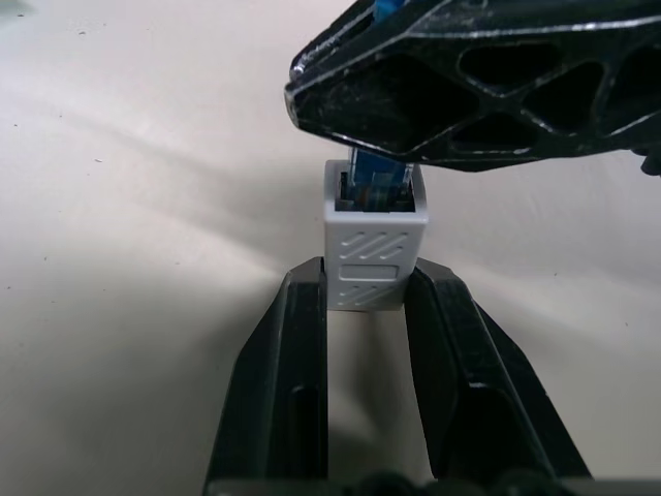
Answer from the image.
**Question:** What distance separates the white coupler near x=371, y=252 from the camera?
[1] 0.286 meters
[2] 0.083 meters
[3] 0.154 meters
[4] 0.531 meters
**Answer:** [2]

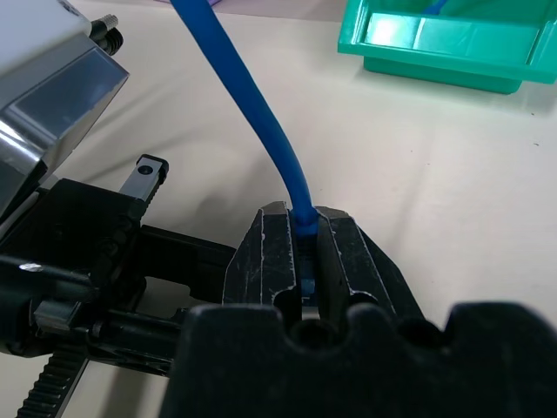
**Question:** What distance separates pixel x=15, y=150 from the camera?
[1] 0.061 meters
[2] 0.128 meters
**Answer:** [1]

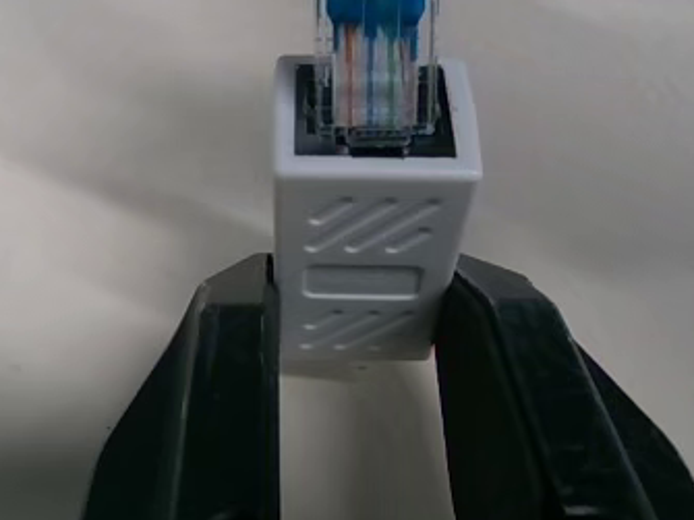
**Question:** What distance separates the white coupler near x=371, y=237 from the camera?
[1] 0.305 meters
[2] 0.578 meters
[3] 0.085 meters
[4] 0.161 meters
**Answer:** [3]

